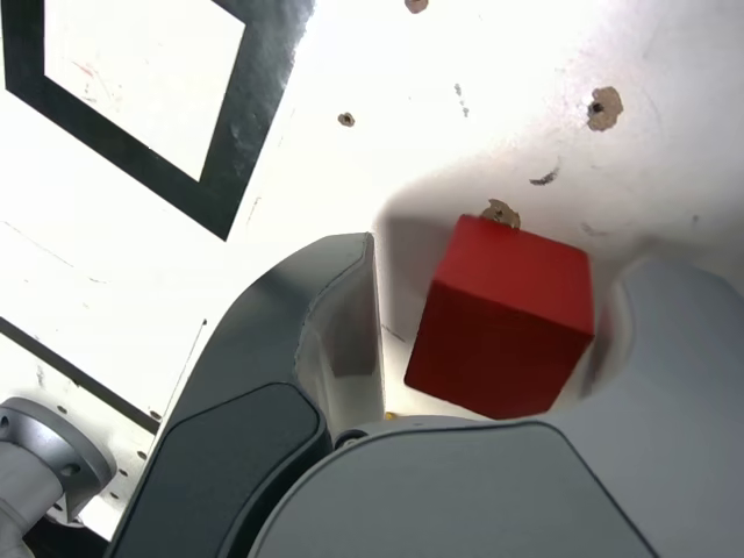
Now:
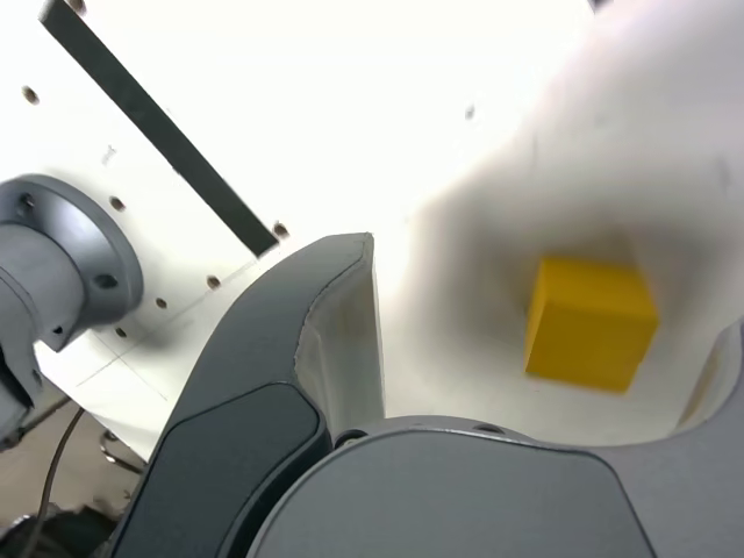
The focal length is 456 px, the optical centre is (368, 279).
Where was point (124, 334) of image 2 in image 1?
[117, 496]
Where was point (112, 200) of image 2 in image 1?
[58, 408]
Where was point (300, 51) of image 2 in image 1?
[93, 300]
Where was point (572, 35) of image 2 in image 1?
[226, 259]
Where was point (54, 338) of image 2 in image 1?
[60, 514]
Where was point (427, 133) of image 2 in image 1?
[191, 337]
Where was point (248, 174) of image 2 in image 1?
[116, 381]
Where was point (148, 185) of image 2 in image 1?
[70, 395]
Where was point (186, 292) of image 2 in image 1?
[132, 463]
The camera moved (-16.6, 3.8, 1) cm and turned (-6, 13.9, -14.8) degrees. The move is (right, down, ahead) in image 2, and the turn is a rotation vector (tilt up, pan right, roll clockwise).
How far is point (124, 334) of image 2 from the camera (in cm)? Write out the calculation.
Same point in image 1: (117, 496)
Lens distortion: small
Corrected for the turn = (117, 496) rotated by (6, -13.9, 14.8) degrees = (-90, 381)
Parallax in x = -90 - 124 = -214 px
Pixels from centre = -90 - 368 = -458 px
Depth = (focal length × move right - pixels from centre × move ahead) / parallax = (456 × (-16.6) - (-458) × 1) / (-214) = (-7569.6 - (-458)) / (-214) = -7111.6 / (-214) = 33.2 cm
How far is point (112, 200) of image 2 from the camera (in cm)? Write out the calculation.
Same point in image 1: (58, 408)
Lens distortion: small
Corrected for the turn = (58, 408) rotated by (6, -13.9, 14.8) degrees = (-156, 265)
Parallax in x = -156 - 112 = -268 px
Pixels from centre = -156 - 368 = -524 px
Depth = (focal length × move right - pixels from centre × move ahead) / parallax = (456 × (-16.6) - (-524) × 1) / (-268) = (-7569.6 - (-524)) / (-268) = -7045.6 / (-268) = 26.3 cm
